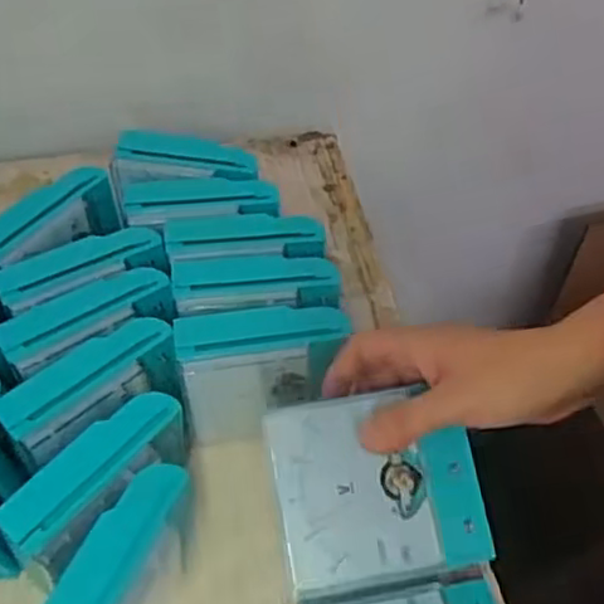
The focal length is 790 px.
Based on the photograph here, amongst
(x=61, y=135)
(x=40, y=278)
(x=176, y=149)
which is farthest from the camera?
(x=61, y=135)

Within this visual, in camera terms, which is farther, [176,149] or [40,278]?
[176,149]

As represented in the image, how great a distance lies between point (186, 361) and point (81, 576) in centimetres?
13.9

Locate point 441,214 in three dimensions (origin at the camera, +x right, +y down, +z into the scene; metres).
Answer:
(0.181, -0.116, 1.027)

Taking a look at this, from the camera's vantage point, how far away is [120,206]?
23.36 inches

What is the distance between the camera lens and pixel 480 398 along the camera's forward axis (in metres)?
0.413

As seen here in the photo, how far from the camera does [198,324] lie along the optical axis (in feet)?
1.659

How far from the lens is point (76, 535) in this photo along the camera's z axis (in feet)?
1.373

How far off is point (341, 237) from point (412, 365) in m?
0.263

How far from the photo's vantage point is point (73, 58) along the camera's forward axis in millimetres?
704

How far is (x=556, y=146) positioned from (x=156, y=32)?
540mm

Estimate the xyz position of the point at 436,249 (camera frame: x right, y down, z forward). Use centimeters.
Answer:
(18.0, -7.2, 106.1)

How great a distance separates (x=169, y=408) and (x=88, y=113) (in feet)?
1.320

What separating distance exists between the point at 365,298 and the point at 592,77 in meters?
0.482

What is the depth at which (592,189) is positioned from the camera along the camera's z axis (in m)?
1.041

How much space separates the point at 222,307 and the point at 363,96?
1.402 feet

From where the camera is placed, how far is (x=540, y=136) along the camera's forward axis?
970 millimetres

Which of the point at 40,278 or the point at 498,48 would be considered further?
the point at 498,48

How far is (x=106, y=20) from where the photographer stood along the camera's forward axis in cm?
66.5

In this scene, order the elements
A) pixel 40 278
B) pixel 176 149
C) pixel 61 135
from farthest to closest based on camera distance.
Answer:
1. pixel 61 135
2. pixel 176 149
3. pixel 40 278

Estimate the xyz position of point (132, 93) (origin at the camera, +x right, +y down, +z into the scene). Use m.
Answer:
(-0.161, -0.200, 0.744)

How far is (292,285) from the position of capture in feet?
1.740
